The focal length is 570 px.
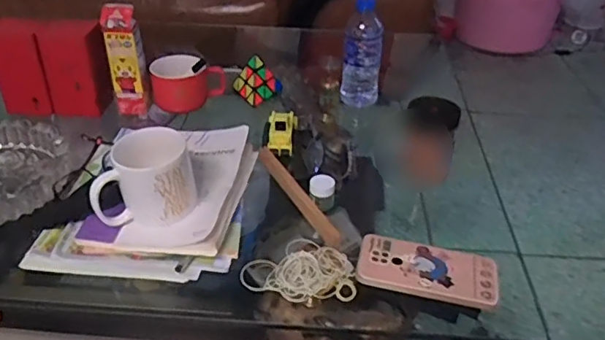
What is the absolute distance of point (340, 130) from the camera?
1.294 metres

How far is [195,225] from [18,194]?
230mm

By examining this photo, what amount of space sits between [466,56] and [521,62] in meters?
0.367

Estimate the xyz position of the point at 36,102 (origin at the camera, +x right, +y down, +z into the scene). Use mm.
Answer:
(-451, -114, 962)

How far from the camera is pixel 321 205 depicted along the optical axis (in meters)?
0.772

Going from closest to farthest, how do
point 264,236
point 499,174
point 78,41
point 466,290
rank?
1. point 466,290
2. point 78,41
3. point 264,236
4. point 499,174

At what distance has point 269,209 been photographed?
48.06 inches

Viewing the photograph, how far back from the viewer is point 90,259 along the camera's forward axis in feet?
2.207

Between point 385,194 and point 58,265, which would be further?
point 385,194

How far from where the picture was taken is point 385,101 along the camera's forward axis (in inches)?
76.62

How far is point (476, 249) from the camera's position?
1.316 m

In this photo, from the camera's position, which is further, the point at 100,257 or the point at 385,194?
the point at 385,194

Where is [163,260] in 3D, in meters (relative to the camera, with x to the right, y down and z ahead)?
(-0.165, 0.107, 0.674)

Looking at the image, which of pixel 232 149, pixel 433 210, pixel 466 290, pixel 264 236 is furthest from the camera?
pixel 433 210

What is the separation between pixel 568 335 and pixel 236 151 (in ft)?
2.580

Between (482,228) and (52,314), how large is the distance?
38.21 inches

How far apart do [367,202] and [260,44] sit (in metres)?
0.826

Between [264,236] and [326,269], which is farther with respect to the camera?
[264,236]

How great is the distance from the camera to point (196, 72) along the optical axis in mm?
977

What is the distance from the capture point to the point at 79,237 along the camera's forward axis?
68.5cm

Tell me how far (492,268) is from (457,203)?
80.0 centimetres

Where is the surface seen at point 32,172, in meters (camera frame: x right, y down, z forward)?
(-0.391, 0.004, 0.822)

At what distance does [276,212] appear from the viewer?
121.6cm
